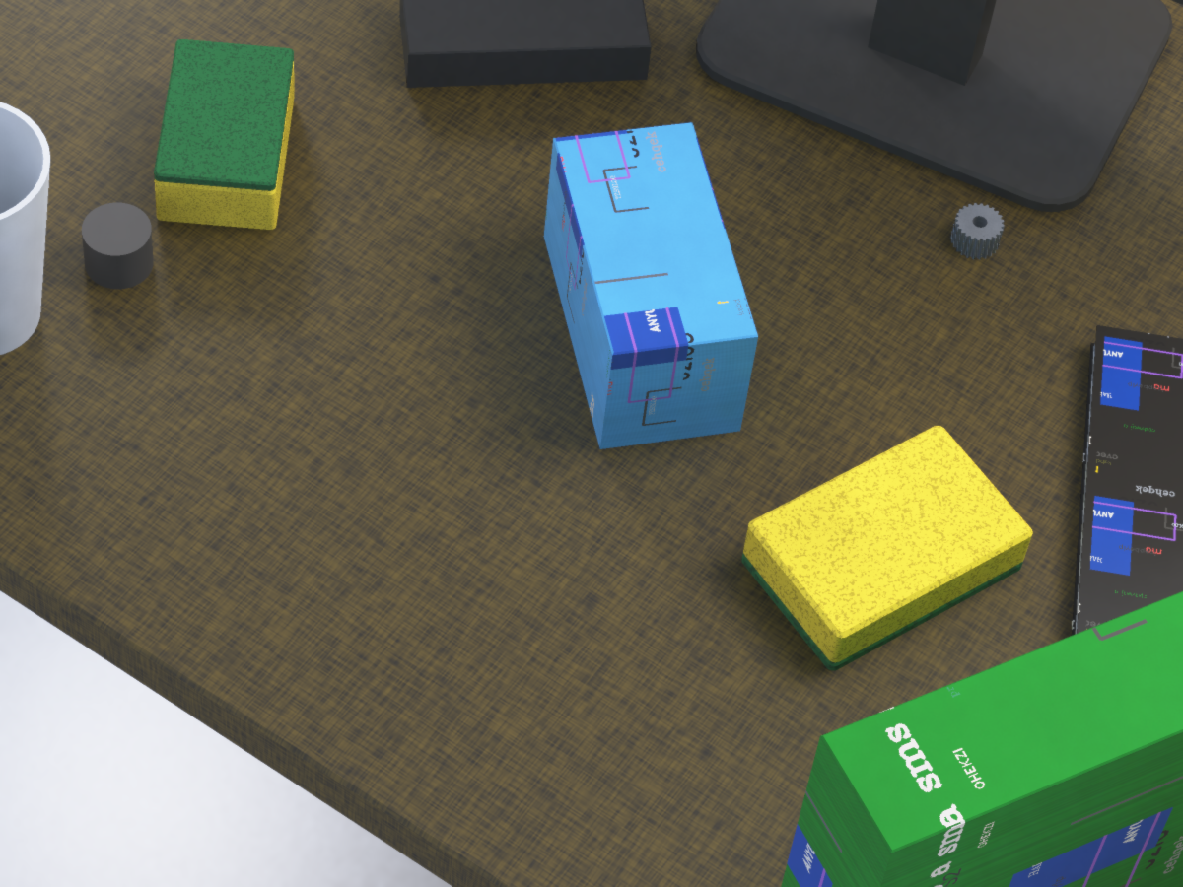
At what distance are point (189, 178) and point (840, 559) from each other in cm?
36.9

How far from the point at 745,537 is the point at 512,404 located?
0.131 metres

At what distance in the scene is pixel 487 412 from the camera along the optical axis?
4.896 feet

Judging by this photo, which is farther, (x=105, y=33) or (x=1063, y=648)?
(x=105, y=33)

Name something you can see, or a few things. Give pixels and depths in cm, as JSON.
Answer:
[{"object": "gear", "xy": [977, 231], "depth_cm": 156.2}, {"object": "box", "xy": [649, 286], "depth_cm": 144.8}]

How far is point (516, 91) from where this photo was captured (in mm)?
1614

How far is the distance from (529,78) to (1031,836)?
564mm

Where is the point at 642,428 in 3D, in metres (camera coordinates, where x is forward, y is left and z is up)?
(1.477, -0.024, 0.007)

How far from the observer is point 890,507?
1439 mm

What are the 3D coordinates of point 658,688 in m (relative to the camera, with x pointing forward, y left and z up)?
(1.409, -0.030, -0.110)

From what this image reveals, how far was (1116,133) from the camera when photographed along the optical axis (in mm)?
1615

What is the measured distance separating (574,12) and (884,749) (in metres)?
0.559

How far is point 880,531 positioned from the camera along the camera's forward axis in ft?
4.694

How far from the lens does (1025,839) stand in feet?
3.974

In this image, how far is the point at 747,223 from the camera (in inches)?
61.95

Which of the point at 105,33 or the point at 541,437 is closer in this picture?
the point at 541,437

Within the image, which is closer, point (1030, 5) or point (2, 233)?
point (2, 233)

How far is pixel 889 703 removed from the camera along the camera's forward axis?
1413 millimetres
